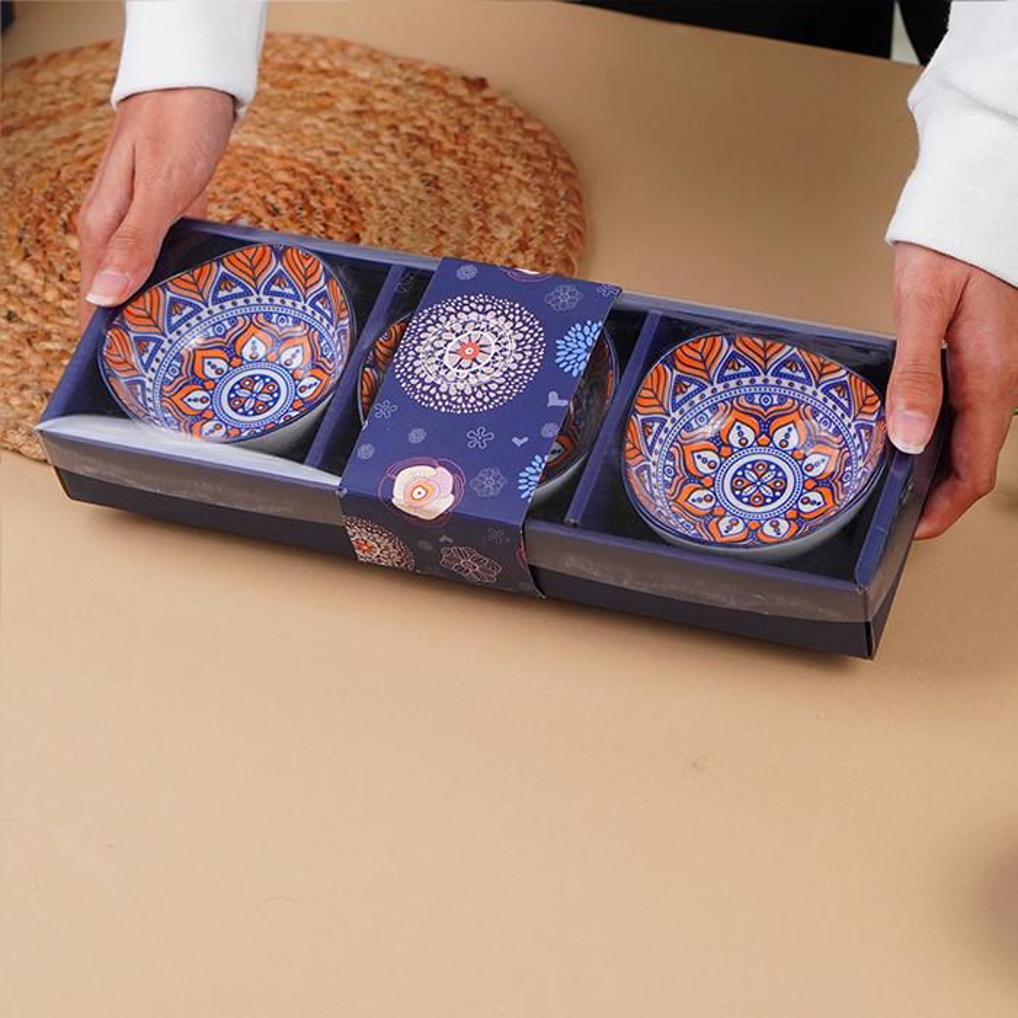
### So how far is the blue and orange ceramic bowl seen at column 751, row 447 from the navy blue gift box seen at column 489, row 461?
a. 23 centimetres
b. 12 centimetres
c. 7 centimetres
b. 12 centimetres

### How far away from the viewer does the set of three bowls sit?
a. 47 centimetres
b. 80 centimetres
b. 80 centimetres

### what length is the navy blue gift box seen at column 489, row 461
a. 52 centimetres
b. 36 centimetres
b. 36 centimetres

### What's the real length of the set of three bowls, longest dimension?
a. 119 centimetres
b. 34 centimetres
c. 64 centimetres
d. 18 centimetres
b. 34 centimetres

